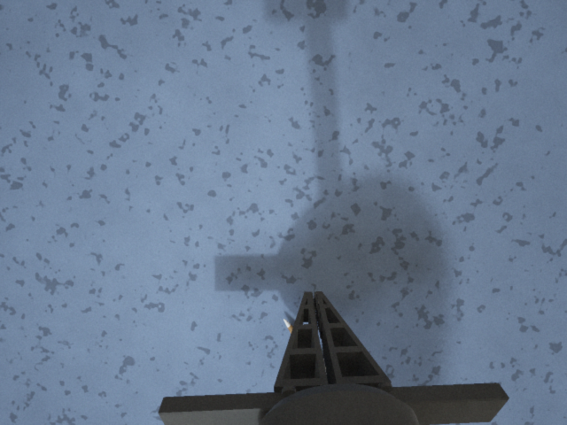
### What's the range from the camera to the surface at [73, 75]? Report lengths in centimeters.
Estimated at 15.1 cm.

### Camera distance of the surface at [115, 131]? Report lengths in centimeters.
15.4 cm, roughly.

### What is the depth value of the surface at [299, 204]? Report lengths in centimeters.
Close to 15.6 cm.

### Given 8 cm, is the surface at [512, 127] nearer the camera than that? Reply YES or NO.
NO

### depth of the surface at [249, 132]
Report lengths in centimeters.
Approximately 15.2 cm.

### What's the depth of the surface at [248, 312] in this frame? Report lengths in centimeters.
The surface at [248, 312] sits about 16.2 cm away.

